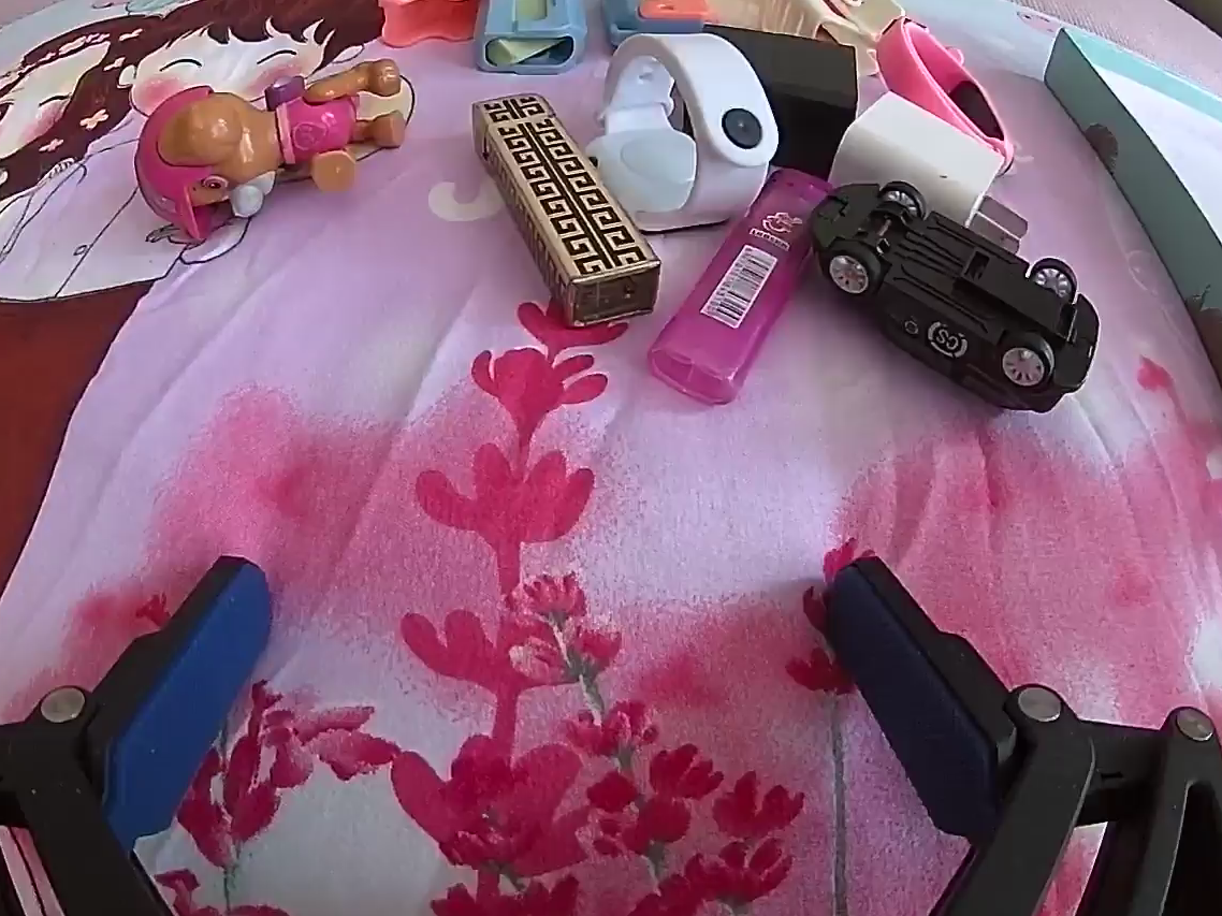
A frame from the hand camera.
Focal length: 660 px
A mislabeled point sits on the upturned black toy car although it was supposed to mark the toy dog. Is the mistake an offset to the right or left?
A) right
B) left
A)
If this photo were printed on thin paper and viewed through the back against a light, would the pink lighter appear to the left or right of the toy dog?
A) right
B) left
B)
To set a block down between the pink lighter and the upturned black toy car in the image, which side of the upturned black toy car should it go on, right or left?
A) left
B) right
A)
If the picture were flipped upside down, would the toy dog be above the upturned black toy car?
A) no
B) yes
A)
